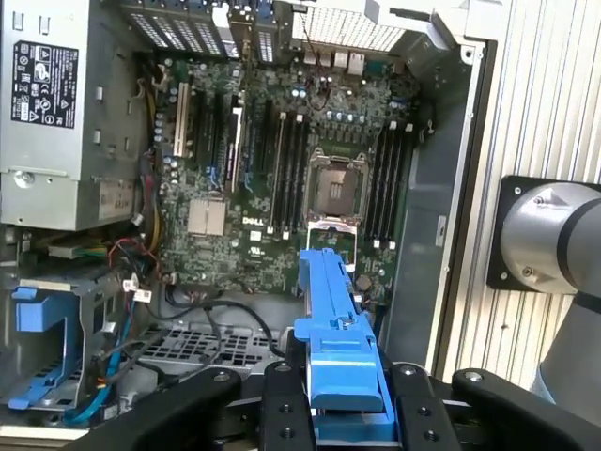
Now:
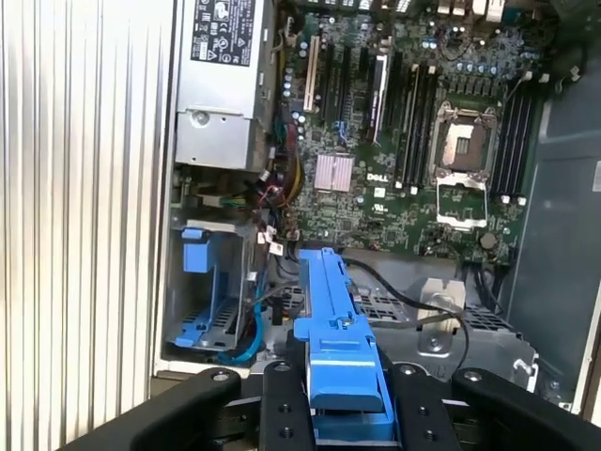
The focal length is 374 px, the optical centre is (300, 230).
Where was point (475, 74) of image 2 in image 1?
[346, 122]
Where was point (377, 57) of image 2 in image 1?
[234, 109]
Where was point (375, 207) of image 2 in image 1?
[251, 250]
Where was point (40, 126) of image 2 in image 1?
out of view
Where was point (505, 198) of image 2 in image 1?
[376, 243]
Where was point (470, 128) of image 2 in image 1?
[343, 173]
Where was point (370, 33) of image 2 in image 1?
[242, 80]
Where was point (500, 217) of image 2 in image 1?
[375, 259]
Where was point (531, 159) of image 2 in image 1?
[403, 203]
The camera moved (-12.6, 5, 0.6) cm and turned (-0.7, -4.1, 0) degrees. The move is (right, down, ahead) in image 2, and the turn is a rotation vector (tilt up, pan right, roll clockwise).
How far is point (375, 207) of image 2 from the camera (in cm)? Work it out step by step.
Same point in image 1: (251, 250)
Lens distortion: small
With the camera's turn undone = (251, 250) rotated by (0.7, 4.1, 0) degrees = (278, 245)
Disparity in x = 278 − 375 = -97 px
Pixels from centre = 278 − 300 = -22 px
Depth = (focal length × move right − pixels from centre × move ahead) / disparity = (374 × (-12.6) − (-22) × 0.6) / (-97) = (-4712.4 − (-13.2)) / (-97) = -4699.2 / (-97) = 48.4 cm
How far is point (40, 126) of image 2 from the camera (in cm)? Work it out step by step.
Same point in image 1: out of view, so can't triangulate
Depth ≈ 51.4 cm
